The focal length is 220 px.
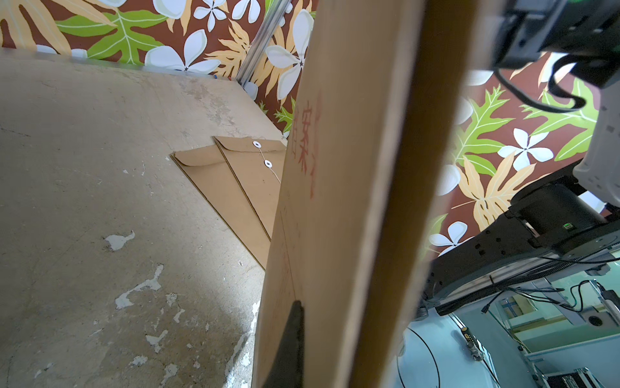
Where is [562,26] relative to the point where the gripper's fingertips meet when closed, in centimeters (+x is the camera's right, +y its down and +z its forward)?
(12.2, -12.4, 0.9)

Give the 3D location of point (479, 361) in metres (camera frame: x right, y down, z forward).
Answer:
(0.560, 0.521, 0.711)

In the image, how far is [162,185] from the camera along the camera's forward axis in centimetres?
36.3

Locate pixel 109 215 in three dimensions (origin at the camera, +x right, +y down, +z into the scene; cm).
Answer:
(-26.6, 3.1, 29.1)

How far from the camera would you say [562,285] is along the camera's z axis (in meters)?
0.597

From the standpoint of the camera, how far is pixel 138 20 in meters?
0.455

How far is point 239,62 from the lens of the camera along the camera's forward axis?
0.767 meters

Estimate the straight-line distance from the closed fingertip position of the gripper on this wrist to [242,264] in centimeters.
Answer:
31.0

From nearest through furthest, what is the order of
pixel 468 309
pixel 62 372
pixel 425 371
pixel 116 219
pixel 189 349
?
pixel 62 372 < pixel 189 349 < pixel 116 219 < pixel 425 371 < pixel 468 309

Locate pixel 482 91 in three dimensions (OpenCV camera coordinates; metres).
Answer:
(0.439, -0.232, 0.545)

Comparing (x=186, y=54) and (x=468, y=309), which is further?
(x=468, y=309)

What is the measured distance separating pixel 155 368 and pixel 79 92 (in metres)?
0.420

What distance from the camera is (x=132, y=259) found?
0.281 meters

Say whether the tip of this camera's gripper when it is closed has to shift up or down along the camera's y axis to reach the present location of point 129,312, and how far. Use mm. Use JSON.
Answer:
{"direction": "down", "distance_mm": 81}

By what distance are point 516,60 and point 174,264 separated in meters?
0.382

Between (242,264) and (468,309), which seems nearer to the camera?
(242,264)

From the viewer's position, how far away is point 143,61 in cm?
52.6

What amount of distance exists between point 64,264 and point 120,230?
60mm

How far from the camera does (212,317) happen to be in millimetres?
301

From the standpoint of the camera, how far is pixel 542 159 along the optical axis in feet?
1.766

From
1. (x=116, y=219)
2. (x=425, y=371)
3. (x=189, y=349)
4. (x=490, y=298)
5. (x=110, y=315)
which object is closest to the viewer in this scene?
(x=110, y=315)

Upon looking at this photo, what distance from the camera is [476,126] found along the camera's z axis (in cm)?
57.2

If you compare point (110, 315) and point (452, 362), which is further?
point (452, 362)

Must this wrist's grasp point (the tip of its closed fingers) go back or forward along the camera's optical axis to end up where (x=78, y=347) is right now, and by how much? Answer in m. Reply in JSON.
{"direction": "forward", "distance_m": 0.118}

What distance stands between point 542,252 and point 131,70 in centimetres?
79.1

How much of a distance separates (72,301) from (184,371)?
5.41 inches
